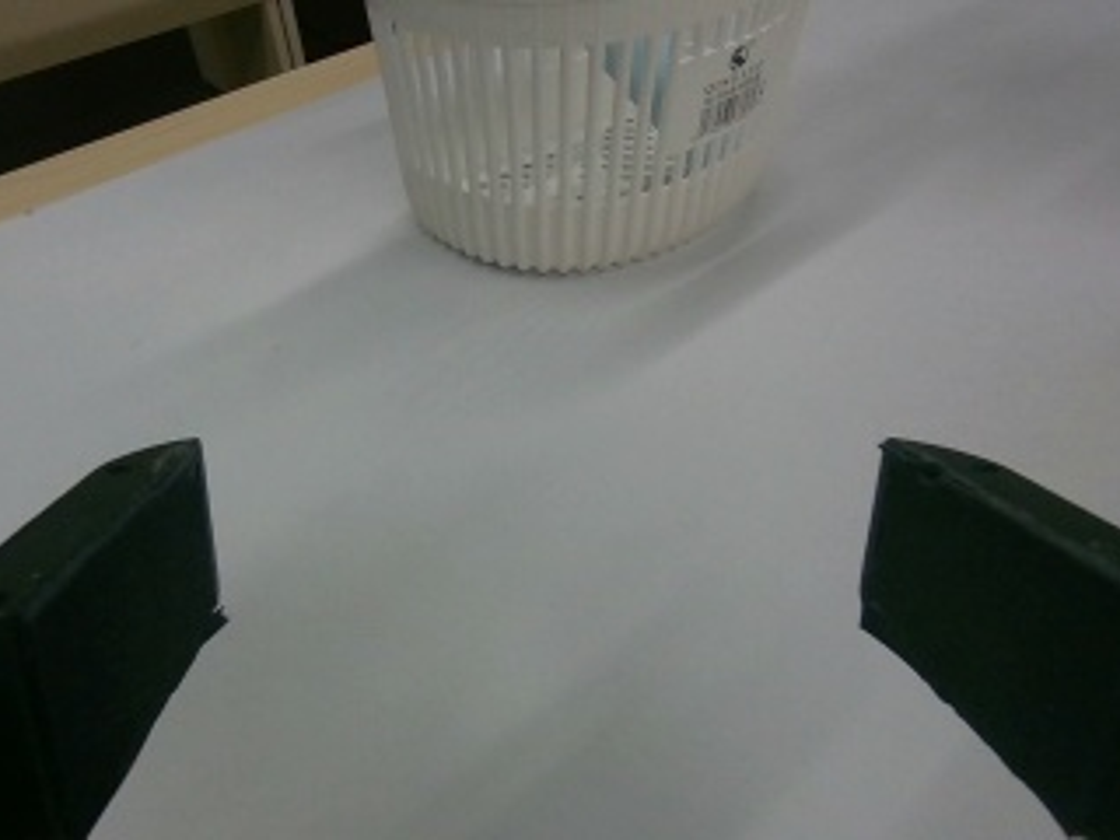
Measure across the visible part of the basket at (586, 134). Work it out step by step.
Physical size ≈ 14.2 cm
Edge pixels: (393, 136), (771, 136)
Size in pixels = 771 - 393 = 378 px
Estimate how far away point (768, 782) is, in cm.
15.7
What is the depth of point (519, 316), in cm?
27.0
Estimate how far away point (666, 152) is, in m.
0.253
